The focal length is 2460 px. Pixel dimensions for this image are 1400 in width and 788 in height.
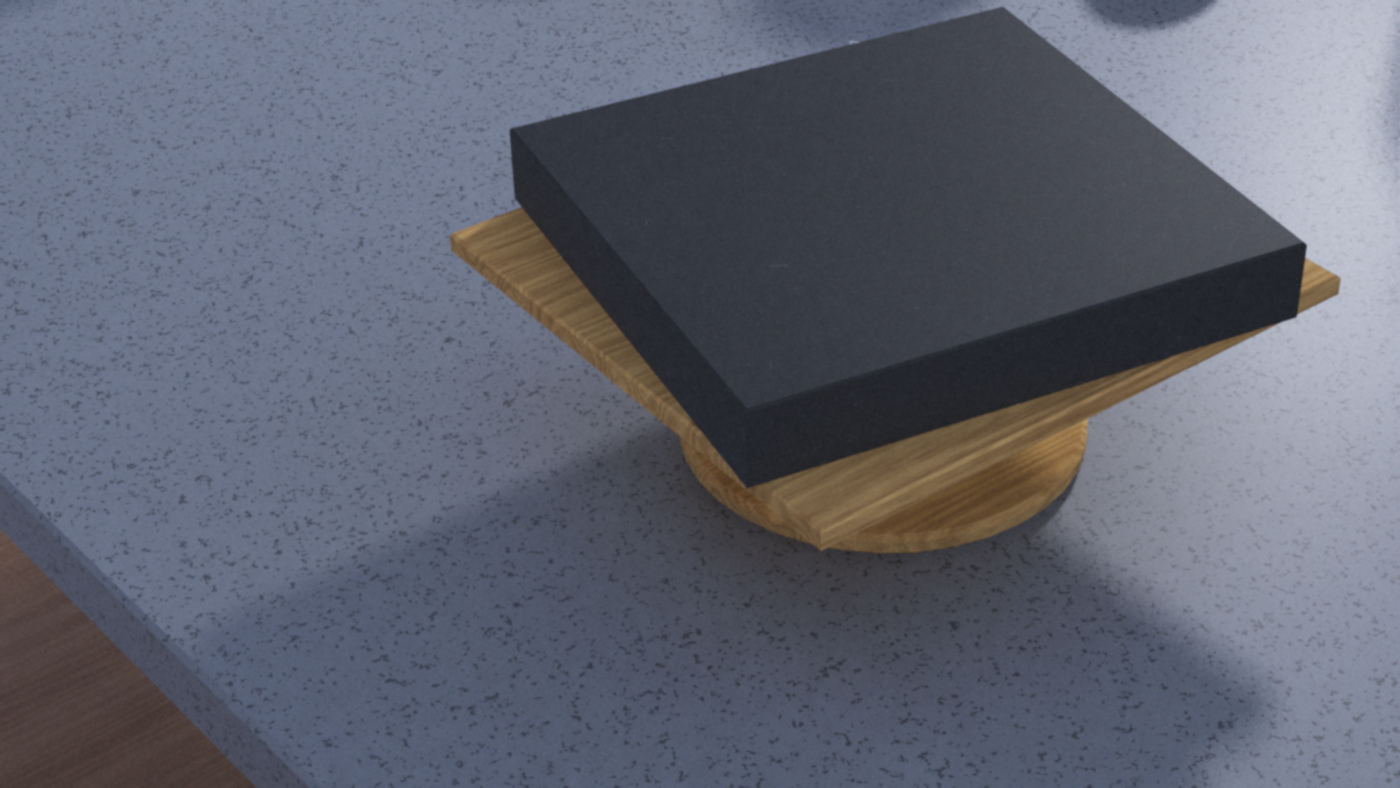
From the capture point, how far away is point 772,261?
2.414 feet

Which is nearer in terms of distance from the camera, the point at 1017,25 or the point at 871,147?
the point at 871,147

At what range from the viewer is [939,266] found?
2.400 ft

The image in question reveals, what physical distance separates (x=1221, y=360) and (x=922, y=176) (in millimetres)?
151

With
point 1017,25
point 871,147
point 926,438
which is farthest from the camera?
point 1017,25

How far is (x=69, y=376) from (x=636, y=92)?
0.913ft

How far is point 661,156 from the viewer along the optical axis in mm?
788

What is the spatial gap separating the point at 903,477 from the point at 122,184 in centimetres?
41.3

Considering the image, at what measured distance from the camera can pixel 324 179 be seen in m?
0.972

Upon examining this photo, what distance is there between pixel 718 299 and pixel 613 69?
0.342 m

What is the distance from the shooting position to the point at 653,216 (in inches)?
29.85

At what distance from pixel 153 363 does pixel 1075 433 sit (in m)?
0.324

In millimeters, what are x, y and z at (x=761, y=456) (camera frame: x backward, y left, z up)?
(-687, -17, -17)

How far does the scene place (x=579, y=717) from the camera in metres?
0.719

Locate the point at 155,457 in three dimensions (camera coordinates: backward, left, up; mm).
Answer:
(-826, 183, -21)

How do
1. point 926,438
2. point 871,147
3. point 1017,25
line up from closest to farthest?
point 926,438, point 871,147, point 1017,25

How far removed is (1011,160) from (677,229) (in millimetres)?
112

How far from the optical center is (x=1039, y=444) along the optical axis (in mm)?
807

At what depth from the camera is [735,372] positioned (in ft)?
2.262

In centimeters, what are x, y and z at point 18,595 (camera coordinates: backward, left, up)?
(-172.9, 48.0, -14.2)

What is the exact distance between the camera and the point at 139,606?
2.506 ft

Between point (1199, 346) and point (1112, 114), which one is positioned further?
point (1112, 114)

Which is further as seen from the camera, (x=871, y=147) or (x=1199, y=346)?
(x=871, y=147)
